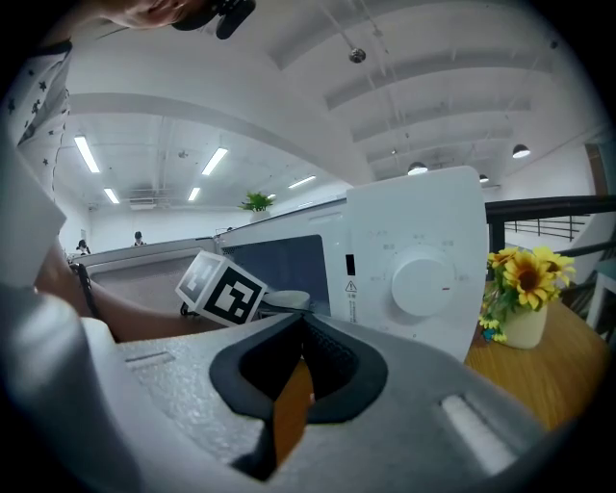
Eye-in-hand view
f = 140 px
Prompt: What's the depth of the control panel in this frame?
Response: 0.08 meters.

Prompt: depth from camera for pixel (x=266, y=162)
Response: 3.94 meters.

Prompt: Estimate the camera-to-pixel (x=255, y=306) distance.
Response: 0.17 meters.

